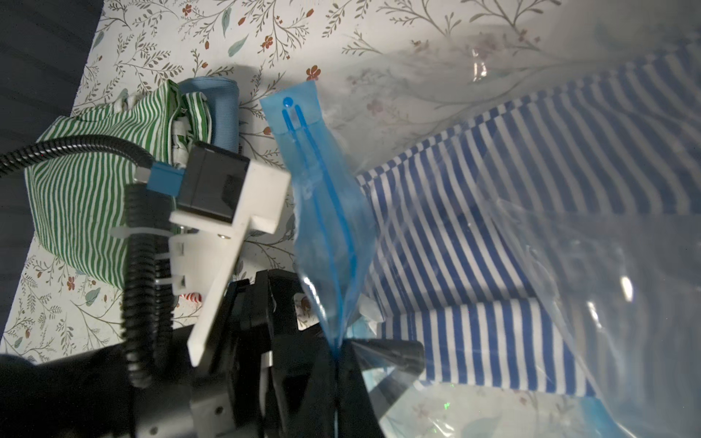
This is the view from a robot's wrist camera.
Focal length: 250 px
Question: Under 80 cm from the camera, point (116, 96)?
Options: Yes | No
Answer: Yes

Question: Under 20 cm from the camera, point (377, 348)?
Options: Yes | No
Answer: Yes

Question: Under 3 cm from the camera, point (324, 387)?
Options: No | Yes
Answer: No

